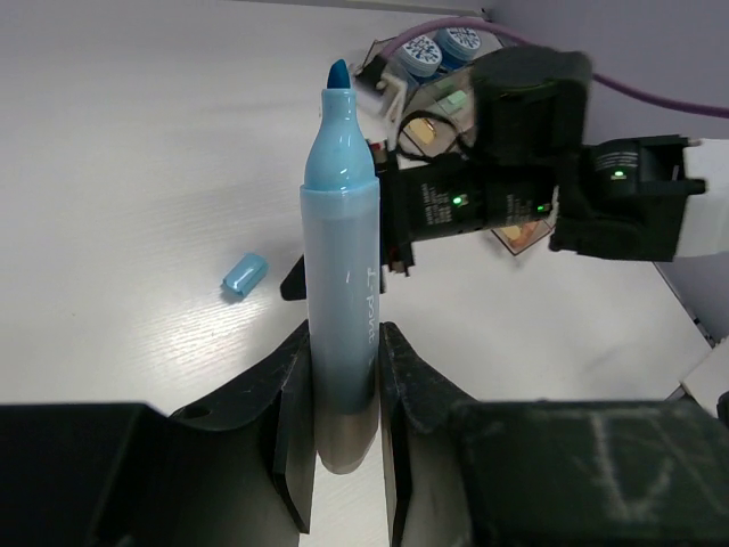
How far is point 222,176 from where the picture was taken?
0.438 m

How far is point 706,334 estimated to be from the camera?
2.310ft

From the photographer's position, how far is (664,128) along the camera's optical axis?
0.694 m

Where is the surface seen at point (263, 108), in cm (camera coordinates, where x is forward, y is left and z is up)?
(49.9, 11.7, 19.2)

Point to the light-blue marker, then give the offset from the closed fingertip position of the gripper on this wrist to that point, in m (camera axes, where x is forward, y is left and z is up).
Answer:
(343, 262), offset (-0.050, 0.000, 0.020)

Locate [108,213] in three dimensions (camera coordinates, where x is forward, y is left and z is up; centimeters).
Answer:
(37.4, 21.9, 5.6)

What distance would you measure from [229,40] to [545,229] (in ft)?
1.428

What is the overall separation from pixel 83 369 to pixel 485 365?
36.7 centimetres

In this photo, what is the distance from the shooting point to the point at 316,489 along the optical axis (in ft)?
1.146

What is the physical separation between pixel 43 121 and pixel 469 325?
45.0 centimetres

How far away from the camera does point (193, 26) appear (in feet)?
1.669

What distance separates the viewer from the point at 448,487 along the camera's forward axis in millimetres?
44

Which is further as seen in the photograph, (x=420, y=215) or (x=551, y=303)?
(x=551, y=303)

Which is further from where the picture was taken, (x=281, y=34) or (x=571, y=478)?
(x=281, y=34)

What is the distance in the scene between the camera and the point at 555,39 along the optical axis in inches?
31.24

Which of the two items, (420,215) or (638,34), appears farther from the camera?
(638,34)

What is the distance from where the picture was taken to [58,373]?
31.1 cm

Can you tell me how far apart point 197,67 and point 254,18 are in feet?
0.428
